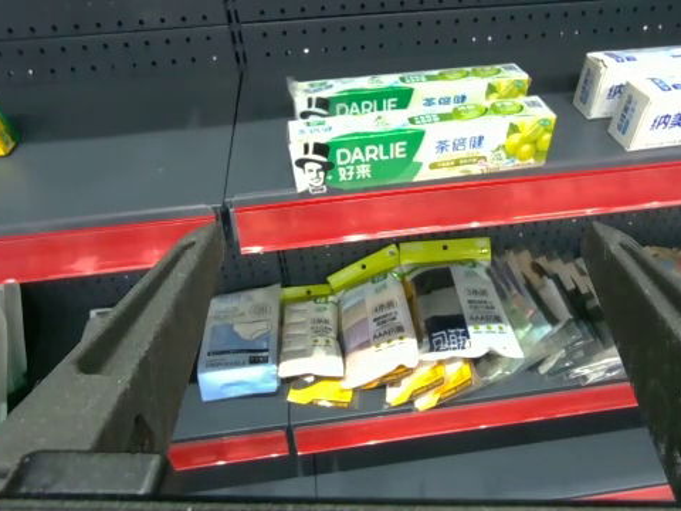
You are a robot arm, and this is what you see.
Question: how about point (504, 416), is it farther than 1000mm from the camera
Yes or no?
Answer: No

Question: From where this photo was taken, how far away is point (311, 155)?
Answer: Roughly 381mm

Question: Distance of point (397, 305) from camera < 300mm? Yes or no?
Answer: No

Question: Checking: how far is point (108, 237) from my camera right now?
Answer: Roughly 394mm

